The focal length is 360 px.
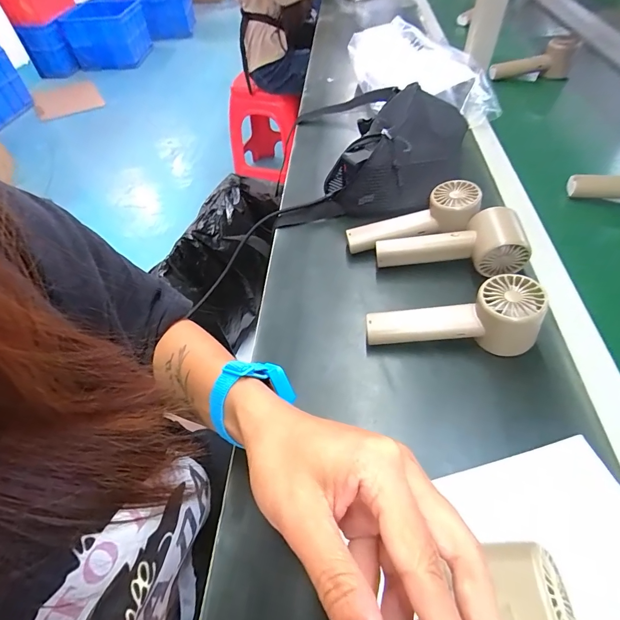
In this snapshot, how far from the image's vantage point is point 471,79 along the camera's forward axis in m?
0.613

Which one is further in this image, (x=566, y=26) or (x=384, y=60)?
(x=566, y=26)

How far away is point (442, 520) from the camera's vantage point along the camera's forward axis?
0.156 meters

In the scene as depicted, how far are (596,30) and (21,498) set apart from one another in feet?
4.648

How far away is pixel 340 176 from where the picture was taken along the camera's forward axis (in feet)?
1.613

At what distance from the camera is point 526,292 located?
0.322 metres

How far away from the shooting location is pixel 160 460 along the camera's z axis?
0.217 m

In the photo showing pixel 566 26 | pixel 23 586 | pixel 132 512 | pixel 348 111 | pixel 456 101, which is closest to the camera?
pixel 23 586

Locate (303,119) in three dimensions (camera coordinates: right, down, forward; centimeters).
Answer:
(-1.4, -37.6, 71.0)

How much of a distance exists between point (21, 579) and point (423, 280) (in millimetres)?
396

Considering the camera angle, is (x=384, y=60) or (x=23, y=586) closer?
(x=23, y=586)

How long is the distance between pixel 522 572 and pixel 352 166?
1.412ft

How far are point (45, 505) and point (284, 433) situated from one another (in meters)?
0.112

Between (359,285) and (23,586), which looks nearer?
(23,586)

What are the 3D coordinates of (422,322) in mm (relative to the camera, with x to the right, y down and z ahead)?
(111, 12, 355)

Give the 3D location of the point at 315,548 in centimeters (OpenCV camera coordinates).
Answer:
(0.2, 9.5, 14.4)

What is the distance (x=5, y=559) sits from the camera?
0.147 m

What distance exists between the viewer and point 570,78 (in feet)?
2.400

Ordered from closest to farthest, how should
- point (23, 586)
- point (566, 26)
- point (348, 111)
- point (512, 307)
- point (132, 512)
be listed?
point (23, 586) → point (132, 512) → point (512, 307) → point (348, 111) → point (566, 26)

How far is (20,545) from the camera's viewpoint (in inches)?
6.03

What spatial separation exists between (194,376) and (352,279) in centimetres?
23.1

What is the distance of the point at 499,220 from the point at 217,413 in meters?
0.349

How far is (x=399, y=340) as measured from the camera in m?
0.361
